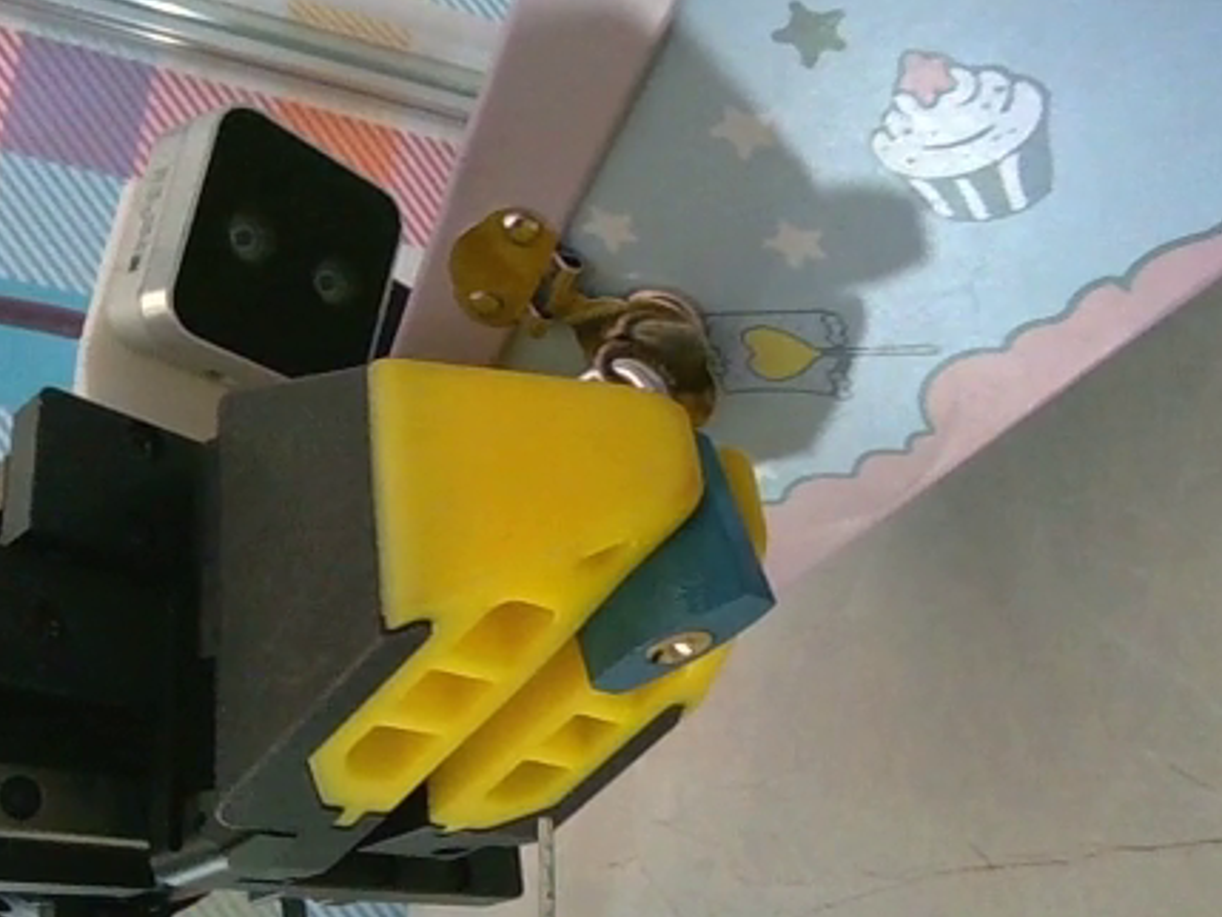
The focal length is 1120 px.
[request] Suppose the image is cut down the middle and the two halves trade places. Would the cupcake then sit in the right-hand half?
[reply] no
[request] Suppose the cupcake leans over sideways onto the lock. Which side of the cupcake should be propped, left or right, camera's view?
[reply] left
